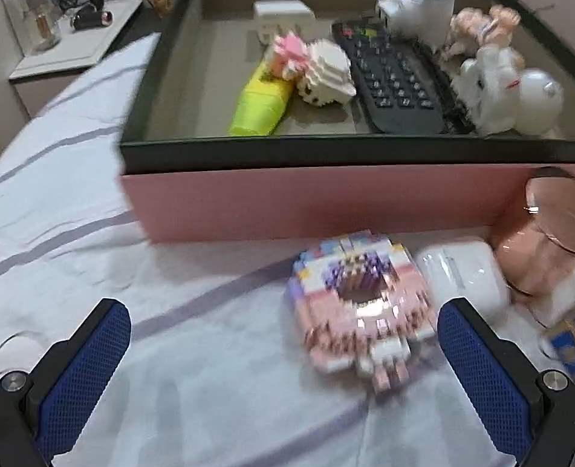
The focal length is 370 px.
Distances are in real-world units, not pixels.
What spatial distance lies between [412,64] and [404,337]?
184 mm

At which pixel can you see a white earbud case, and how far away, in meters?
[462, 280], 0.142 meters

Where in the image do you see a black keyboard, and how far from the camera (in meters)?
(396, 81), 0.206 meters

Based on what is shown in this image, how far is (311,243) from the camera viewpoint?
168 millimetres

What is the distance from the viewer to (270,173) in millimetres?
133

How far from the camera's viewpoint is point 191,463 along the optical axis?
0.115 meters

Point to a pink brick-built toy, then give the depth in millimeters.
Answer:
[360, 308], 131 millimeters

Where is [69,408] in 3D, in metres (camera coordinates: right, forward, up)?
(-0.050, 0.069, -0.042)

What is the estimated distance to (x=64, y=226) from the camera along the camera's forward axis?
16.6 cm

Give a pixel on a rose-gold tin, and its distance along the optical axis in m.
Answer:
[553, 232], 0.120 m

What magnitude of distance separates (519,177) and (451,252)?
0.152 feet

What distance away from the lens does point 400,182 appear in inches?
5.58

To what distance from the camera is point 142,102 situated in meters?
0.145

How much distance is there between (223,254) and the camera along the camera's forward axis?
16.4cm

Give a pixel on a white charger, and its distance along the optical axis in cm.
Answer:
(284, 17), 22.3 cm

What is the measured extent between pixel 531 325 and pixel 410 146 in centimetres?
10.7

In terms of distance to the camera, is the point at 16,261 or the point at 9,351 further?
the point at 16,261

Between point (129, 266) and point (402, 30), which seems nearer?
point (129, 266)

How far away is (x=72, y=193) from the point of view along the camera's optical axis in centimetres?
17.7

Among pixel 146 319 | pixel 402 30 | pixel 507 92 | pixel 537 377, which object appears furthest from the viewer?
pixel 402 30

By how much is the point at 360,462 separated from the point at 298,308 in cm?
6.5

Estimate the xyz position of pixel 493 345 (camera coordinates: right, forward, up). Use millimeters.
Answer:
(53, 82, -30)
